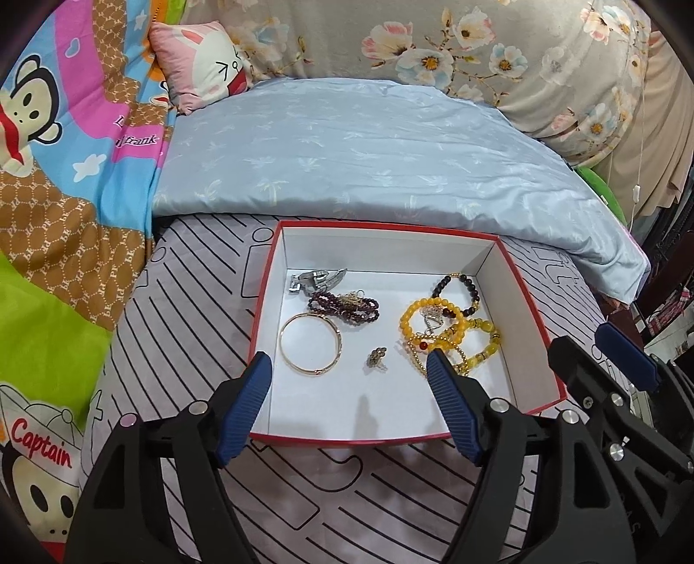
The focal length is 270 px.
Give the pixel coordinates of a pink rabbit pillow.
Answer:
(204, 61)

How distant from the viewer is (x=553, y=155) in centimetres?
74.7

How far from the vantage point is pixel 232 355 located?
214 mm

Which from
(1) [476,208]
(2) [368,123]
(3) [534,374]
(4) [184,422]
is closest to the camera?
(4) [184,422]

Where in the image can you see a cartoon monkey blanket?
(65, 174)

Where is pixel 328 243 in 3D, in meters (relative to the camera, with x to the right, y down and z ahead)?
(-0.018, -0.038, 0.257)

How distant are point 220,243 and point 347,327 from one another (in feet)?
0.609

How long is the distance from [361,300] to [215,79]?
2.661 feet

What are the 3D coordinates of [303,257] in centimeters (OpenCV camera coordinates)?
(-4.5, -2.5, 27.0)

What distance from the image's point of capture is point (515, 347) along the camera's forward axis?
216 mm

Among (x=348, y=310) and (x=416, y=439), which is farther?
(x=348, y=310)

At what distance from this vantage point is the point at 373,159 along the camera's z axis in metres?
0.394

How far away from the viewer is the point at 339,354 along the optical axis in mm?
224

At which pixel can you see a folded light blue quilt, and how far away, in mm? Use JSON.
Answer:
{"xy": [369, 152], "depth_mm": 411}

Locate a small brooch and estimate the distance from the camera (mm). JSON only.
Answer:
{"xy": [376, 358], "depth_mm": 214}

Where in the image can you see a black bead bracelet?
[460, 289]

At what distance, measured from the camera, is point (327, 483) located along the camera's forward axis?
15.6 centimetres

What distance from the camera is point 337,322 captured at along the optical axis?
0.806 feet

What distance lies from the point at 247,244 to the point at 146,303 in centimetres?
13.9

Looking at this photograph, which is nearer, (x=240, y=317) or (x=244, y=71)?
(x=240, y=317)

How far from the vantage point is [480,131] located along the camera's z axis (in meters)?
0.648

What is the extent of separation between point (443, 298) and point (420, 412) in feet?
0.416

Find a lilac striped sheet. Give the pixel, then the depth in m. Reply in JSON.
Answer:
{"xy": [182, 313], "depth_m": 0.231}
